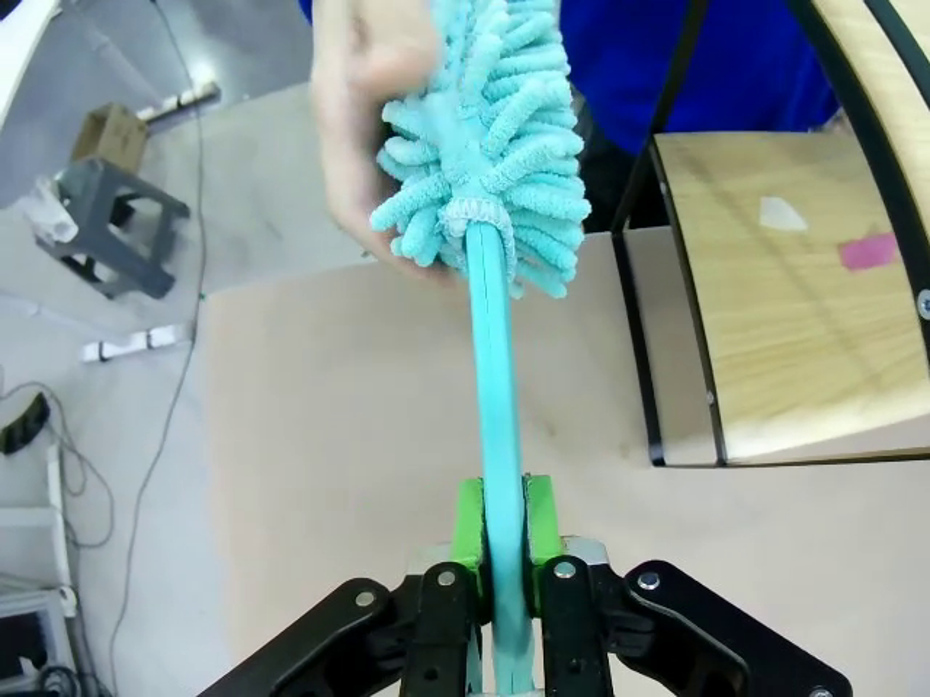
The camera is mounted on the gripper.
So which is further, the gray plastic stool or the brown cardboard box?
The brown cardboard box

